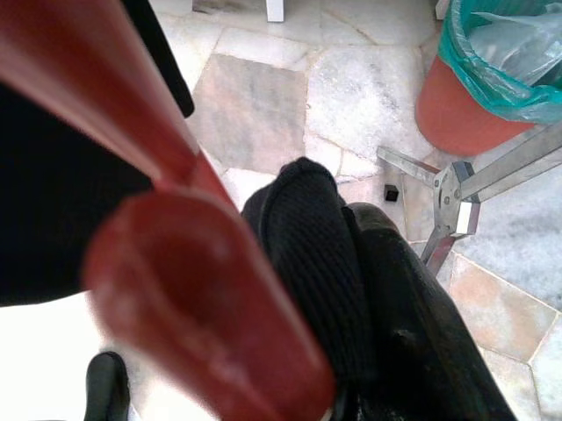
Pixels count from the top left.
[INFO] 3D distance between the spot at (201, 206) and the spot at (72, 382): 0.717 m
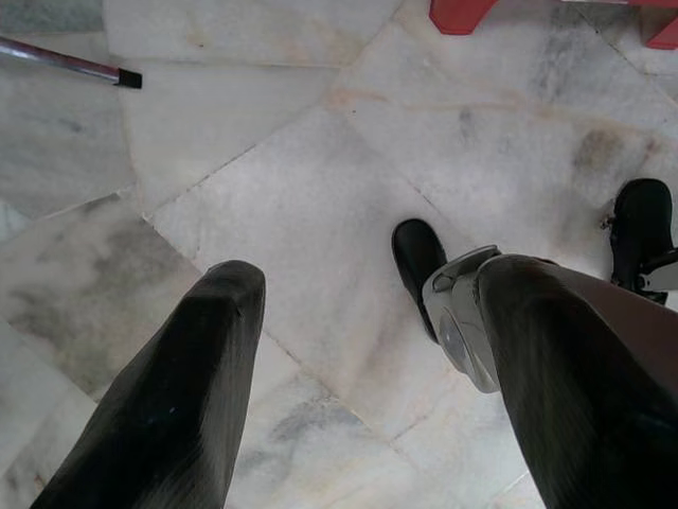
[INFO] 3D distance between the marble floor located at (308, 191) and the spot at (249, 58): 0.207 m
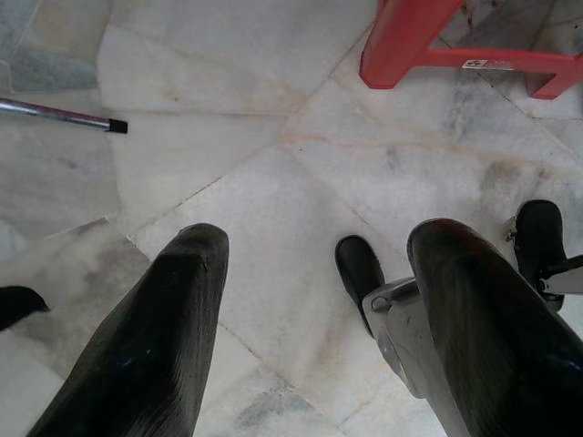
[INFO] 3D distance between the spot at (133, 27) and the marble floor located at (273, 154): 0.342 m
